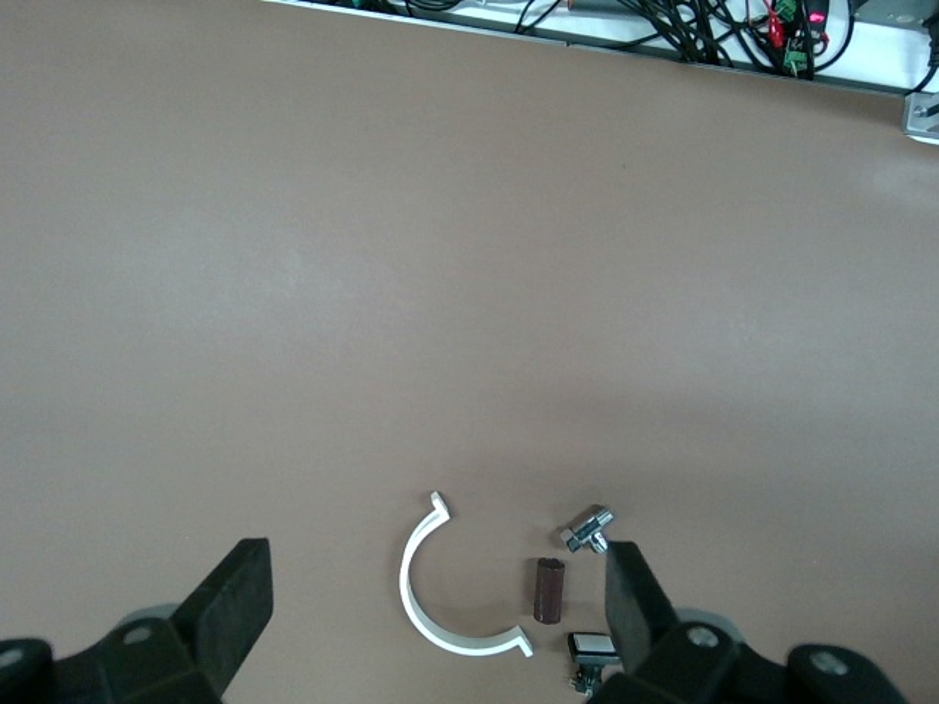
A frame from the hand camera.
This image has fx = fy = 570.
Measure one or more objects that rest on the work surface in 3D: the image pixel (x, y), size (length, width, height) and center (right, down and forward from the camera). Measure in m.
1. dark brown cylinder: [549, 583]; [0.063, 0.027, 0.024]; [0.085, 0.253, 0.604] m

